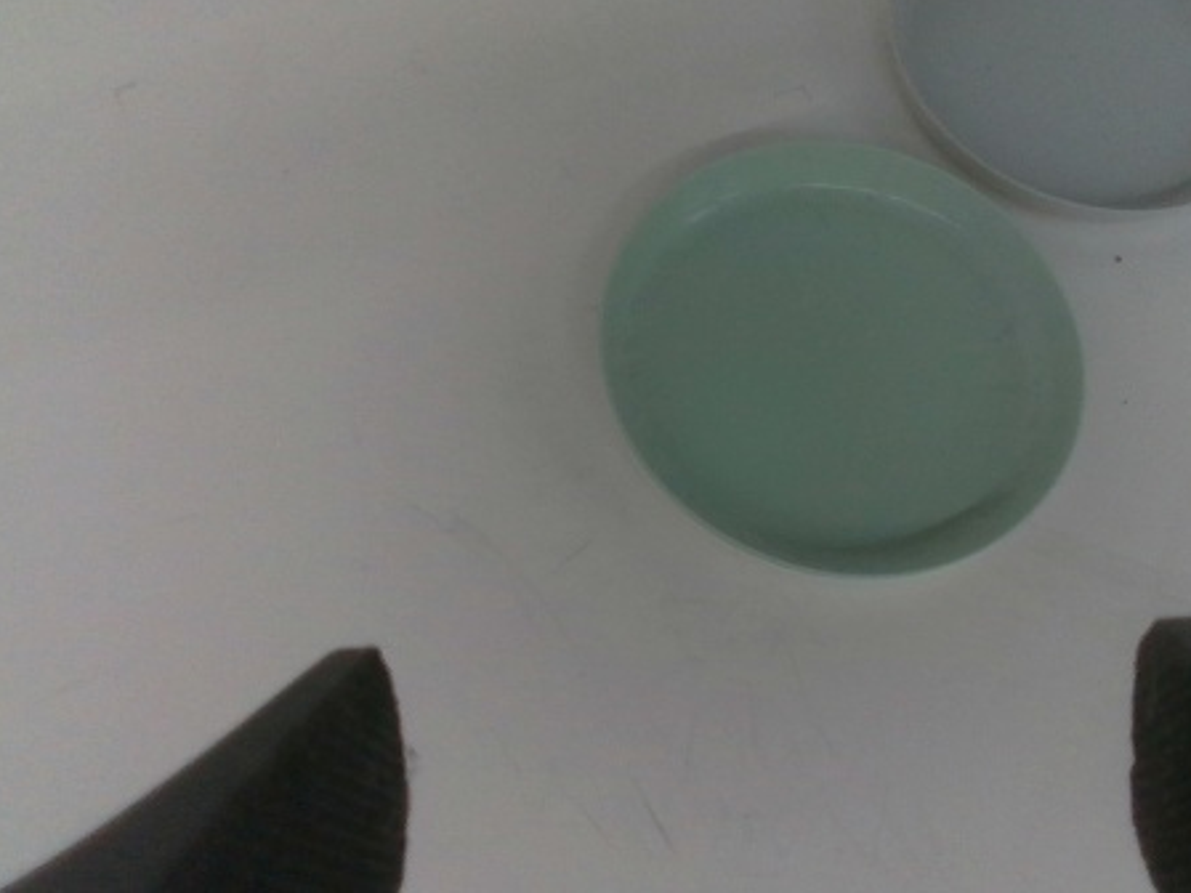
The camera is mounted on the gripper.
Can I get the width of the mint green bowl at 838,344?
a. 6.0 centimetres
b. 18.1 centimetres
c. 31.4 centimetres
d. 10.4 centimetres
b
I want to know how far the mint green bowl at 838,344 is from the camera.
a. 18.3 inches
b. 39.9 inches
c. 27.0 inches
a
